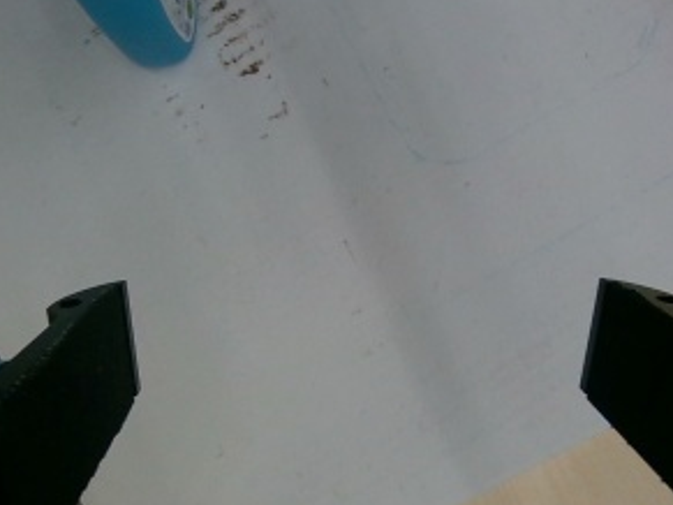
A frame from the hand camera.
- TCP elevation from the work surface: 21 centimetres.
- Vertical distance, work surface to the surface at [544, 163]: 0 centimetres.
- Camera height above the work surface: 33 centimetres.
